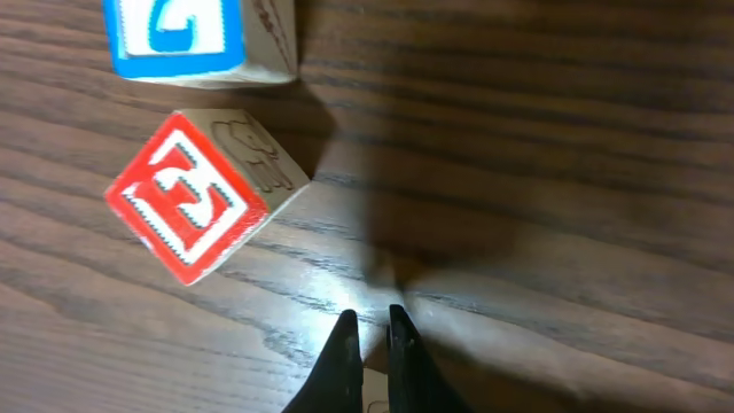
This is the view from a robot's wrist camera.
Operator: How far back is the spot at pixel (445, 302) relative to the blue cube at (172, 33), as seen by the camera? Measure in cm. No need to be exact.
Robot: Roughly 3 centimeters
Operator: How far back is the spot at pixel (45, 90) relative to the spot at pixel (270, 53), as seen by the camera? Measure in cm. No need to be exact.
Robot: Roughly 3 centimeters
